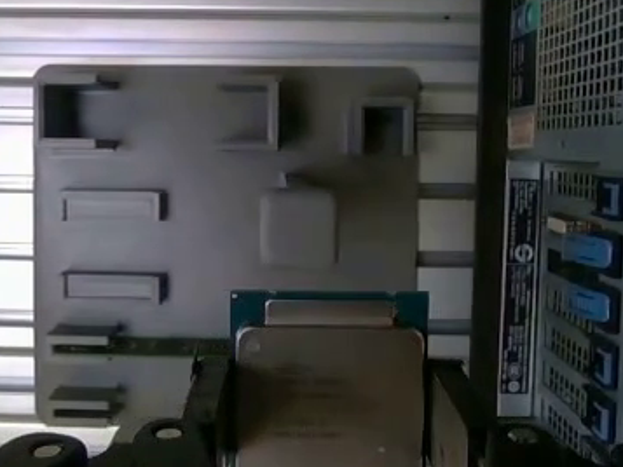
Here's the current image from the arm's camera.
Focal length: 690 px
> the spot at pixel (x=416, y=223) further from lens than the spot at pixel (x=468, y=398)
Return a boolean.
True
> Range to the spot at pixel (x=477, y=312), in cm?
About 39.3 centimeters.
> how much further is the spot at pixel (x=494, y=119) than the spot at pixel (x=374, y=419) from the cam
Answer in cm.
About 21.7 centimeters.
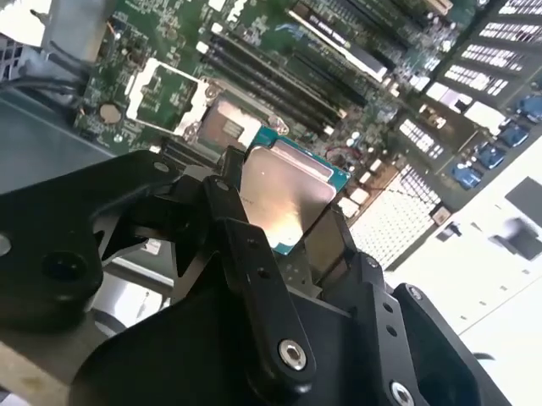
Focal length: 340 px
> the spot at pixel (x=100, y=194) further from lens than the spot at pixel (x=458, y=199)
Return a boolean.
False
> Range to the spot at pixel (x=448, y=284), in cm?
About 51.3 centimeters.
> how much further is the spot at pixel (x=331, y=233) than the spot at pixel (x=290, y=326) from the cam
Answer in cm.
About 6.8 centimeters.
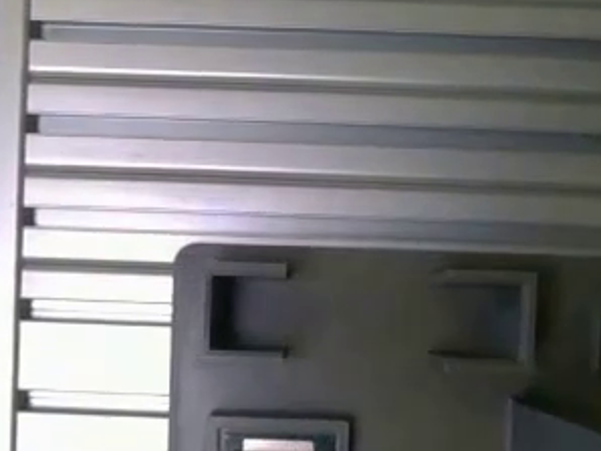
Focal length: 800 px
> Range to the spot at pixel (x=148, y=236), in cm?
About 34.2 centimeters.
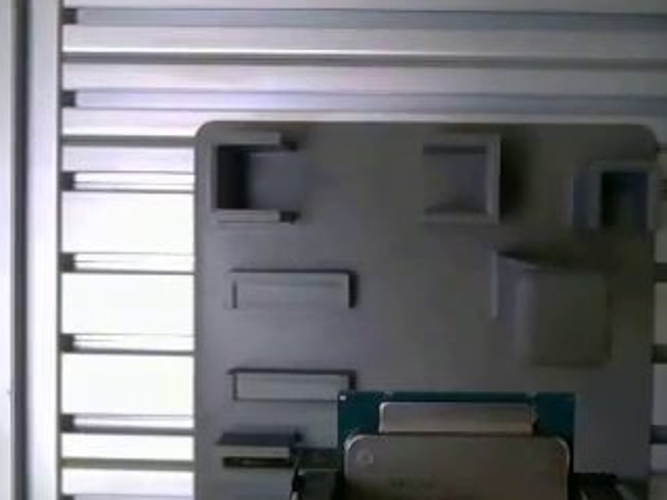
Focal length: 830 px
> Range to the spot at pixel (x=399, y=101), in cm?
About 39.4 centimeters.
